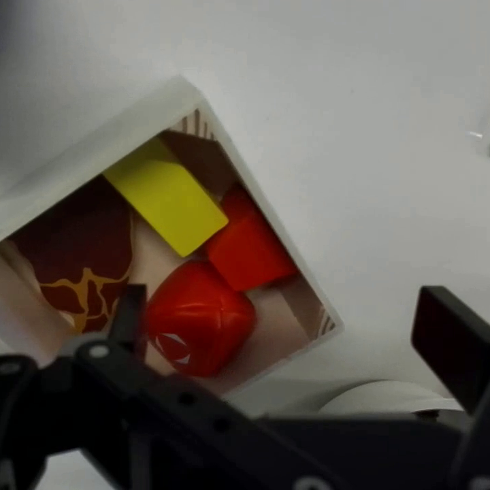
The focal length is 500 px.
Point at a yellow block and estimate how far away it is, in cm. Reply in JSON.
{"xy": [150, 177], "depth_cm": 22.1}
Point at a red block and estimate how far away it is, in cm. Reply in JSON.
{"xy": [246, 252], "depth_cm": 23.4}
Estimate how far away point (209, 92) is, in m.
0.24
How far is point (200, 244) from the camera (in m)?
0.24
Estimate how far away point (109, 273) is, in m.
0.26
